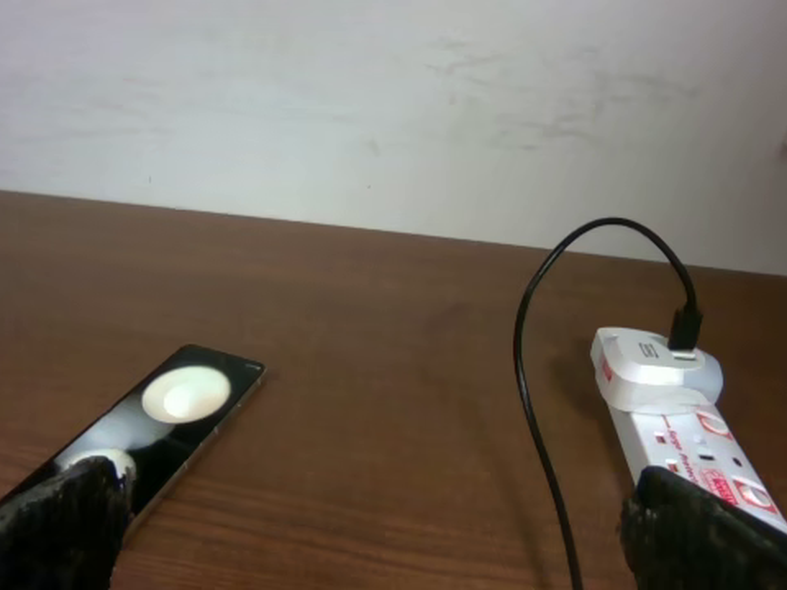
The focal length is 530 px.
Left or right of the gripper: the phone?
From what I can see, left.

From this vantage point, how far off is the phone? [cm]
Its depth is about 32.7 cm.

